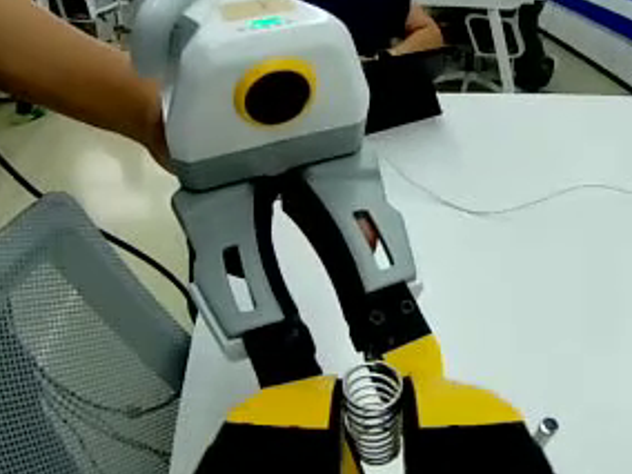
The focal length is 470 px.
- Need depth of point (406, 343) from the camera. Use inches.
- around 6.2 in
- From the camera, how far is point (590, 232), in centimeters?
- around 45.7 cm
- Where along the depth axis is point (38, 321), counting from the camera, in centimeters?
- around 27.6 cm
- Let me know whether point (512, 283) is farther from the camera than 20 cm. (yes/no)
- yes
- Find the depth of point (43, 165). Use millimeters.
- around 2240 mm
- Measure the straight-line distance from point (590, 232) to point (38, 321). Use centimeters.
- around 52.5 cm
